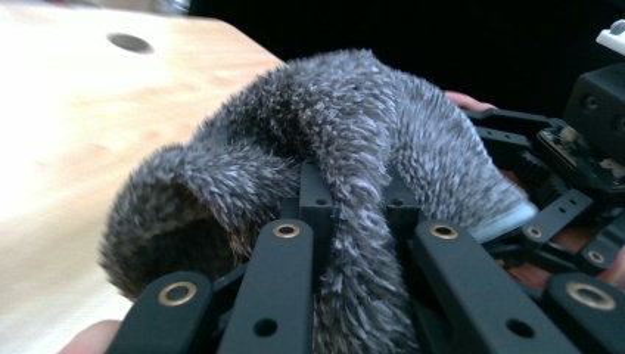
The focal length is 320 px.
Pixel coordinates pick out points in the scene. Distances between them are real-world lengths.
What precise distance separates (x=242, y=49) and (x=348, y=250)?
0.532 meters

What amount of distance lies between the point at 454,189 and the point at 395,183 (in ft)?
0.070

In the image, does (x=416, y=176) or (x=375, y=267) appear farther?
(x=416, y=176)

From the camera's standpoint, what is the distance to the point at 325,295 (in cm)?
7.8

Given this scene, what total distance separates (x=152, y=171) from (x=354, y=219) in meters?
0.075

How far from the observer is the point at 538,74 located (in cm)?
82.5

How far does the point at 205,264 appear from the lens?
135mm

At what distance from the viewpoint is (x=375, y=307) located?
2.84 inches

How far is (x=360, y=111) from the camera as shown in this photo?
0.320 ft

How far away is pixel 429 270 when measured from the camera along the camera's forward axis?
0.067 metres

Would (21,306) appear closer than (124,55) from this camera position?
Yes

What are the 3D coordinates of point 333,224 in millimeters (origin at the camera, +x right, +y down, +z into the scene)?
(6, 12, 82)

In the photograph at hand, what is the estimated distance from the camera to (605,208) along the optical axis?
0.485 feet

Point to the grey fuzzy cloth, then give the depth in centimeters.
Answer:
(347, 126), 9.4 centimeters

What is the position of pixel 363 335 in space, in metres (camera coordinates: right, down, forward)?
(0.011, 0.035, 0.070)

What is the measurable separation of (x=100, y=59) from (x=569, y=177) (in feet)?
1.371

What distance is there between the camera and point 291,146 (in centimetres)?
11.4

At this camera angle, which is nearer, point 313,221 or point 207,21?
point 313,221
